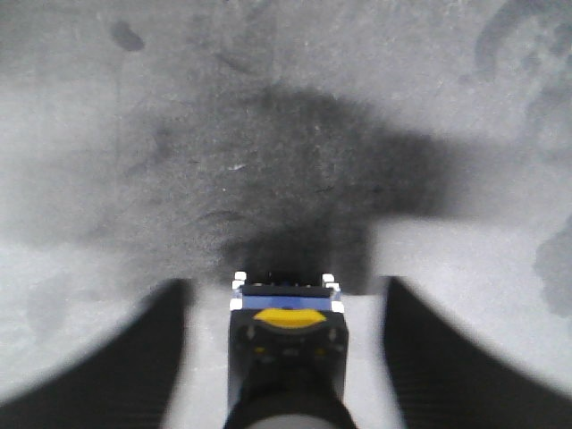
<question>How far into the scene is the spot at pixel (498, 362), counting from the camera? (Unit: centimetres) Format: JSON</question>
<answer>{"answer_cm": 7.9}</answer>
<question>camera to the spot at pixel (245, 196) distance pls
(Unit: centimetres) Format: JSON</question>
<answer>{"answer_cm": 13.1}</answer>
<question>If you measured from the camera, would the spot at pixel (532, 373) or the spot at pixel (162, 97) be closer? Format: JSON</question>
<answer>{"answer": "spot at pixel (162, 97)"}</answer>
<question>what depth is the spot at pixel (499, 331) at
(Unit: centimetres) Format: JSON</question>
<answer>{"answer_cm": 14.5}</answer>
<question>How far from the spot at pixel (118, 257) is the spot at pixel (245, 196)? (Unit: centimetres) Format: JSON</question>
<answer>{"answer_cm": 4.3}</answer>
